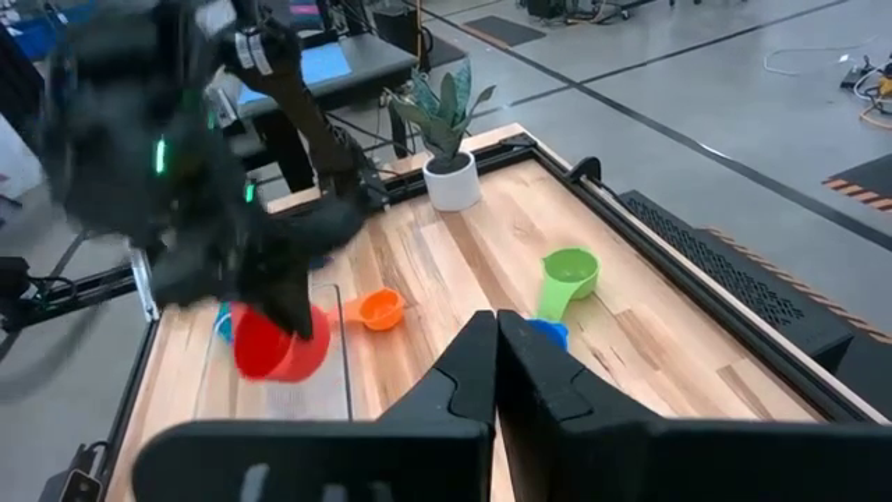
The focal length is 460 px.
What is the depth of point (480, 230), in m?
0.78
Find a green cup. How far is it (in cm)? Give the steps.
Position in the image: (572, 264)
Edges: (544, 281), (593, 288)
Size in pixels = √((593 - 544)² + (288 - 281)²) = 49 px
Physical size ≈ 6.7 cm
Depth = focal length · physical size / size in pixels = 460 · 6.7 / 49 = 62.9 cm
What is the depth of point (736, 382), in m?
0.48
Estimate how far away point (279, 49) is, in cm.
52.3
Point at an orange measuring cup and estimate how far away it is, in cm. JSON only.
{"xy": [377, 308], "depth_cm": 64.2}
